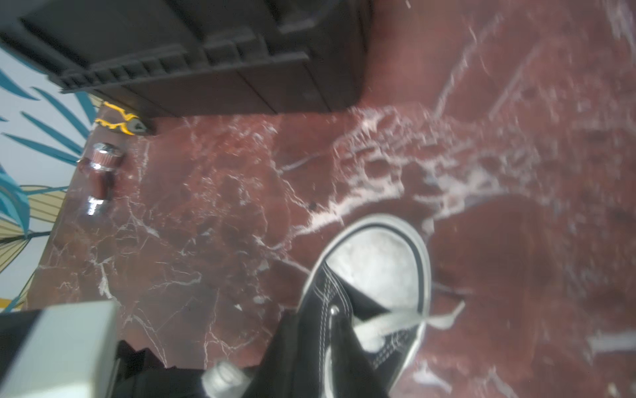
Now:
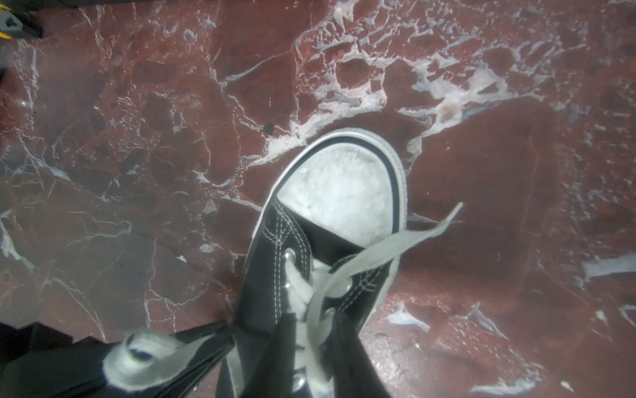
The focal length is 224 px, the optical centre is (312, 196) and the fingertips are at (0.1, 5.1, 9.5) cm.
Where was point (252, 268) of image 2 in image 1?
[303, 319]
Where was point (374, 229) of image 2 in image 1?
[403, 299]
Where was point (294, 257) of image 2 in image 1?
[338, 314]
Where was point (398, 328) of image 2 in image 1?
[422, 386]
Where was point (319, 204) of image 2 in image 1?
[360, 273]
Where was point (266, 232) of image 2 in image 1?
[316, 290]
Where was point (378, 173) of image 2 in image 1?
[406, 255]
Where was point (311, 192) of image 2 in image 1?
[354, 263]
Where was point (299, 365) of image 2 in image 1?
out of view
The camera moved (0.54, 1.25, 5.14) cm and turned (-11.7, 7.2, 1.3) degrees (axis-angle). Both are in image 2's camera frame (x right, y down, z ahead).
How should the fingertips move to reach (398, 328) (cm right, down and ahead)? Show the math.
In image 1: (422, 386)
Lens distortion: small, but non-square pixels can throw off triangulation
Depth: about 14.5 cm
Right of the camera: about 5.6 cm
Down from the camera: about 8.0 cm
From the fingertips = (right, down, depth) - fingertips = (5.6, 8.0, 14.5) - (0.1, 5.1, 9.5) = (5.5, 2.9, 5.0) cm
Is that point where the fingertips would close? no
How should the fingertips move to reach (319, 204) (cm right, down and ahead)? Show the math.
In image 1: (360, 273)
Lens distortion: small, but non-square pixels can throw off triangulation
Depth: about 12.1 cm
Right of the camera = (x - centre x) * depth / focal length = (319 - 312) * 12.1 / 224 = 0.4 cm
Down from the camera = (y - centre y) * depth / focal length = (204 - 196) * 12.1 / 224 = 0.4 cm
From the fingertips = (right, down, depth) - fingertips = (0.4, 0.4, 12.1) - (0.1, 5.1, 9.5) = (0.3, -4.7, 2.6) cm
Is that point where the fingertips would close? no
